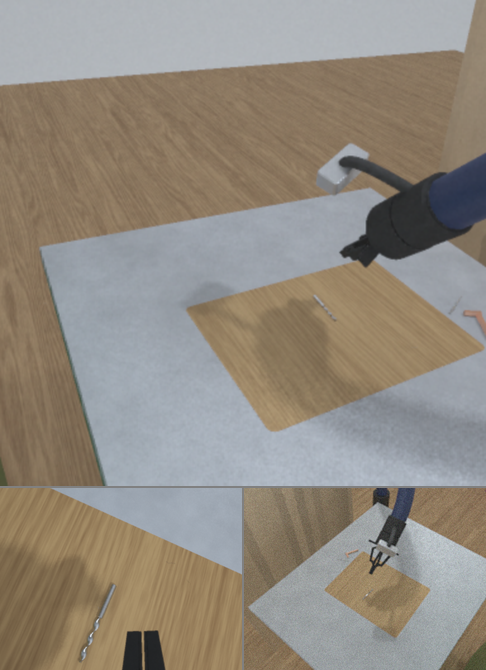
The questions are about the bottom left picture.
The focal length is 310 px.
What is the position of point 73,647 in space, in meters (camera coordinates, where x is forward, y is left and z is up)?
(0.232, 0.035, -0.051)

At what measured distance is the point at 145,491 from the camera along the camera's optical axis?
0.283 metres

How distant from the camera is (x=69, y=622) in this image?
23.5 centimetres

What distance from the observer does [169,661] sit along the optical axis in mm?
248

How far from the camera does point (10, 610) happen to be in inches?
8.93

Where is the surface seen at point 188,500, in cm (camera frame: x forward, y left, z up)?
(29.3, -6.4, 7.5)

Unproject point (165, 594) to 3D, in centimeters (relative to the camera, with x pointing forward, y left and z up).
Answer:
(26.2, -3.8, -1.3)

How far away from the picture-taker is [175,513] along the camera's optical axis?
286mm

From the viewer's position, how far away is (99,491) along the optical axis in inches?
10.64

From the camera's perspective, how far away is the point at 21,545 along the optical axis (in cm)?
24.0

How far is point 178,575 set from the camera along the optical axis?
270 mm

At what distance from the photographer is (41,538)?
246 mm
